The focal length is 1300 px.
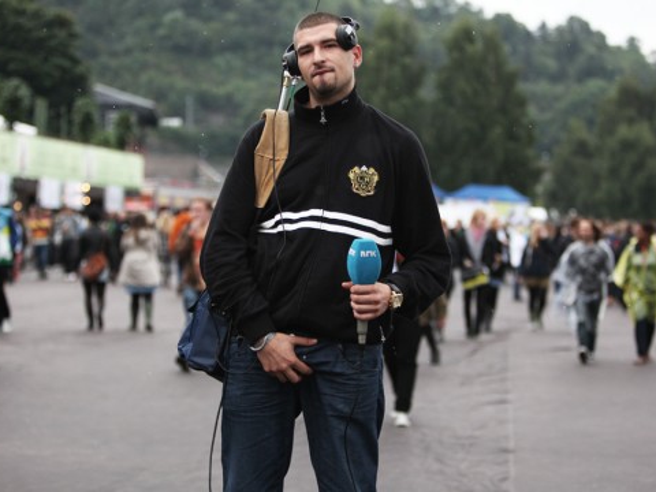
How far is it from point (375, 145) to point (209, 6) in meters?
47.4

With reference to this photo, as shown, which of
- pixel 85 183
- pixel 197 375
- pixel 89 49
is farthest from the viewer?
pixel 89 49

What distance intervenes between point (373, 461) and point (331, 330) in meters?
0.45

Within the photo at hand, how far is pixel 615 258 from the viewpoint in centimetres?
3089

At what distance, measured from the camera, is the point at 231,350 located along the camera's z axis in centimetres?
378

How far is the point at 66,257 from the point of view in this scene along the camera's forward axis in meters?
32.9

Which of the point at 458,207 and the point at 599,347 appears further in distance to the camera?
the point at 458,207

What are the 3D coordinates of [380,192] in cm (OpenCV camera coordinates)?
(15, -16, 378)

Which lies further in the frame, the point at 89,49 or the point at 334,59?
the point at 89,49

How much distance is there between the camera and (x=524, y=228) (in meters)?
38.7

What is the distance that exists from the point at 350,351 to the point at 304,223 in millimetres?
390

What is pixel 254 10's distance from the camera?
65.3m

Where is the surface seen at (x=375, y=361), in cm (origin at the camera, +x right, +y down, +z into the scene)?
(14, 34, 378)

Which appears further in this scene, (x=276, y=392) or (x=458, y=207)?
(x=458, y=207)

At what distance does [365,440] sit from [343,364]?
254mm

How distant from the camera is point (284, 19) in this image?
60.4 meters

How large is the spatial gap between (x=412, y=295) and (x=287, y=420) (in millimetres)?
521

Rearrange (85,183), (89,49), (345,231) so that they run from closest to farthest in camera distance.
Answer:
(345,231), (85,183), (89,49)

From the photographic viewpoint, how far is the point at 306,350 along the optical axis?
12.1 feet

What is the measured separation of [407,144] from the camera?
386 centimetres

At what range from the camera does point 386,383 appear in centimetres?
1201

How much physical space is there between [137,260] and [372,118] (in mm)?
13341

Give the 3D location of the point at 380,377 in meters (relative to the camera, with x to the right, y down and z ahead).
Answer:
(0.16, 0.39, 3.87)
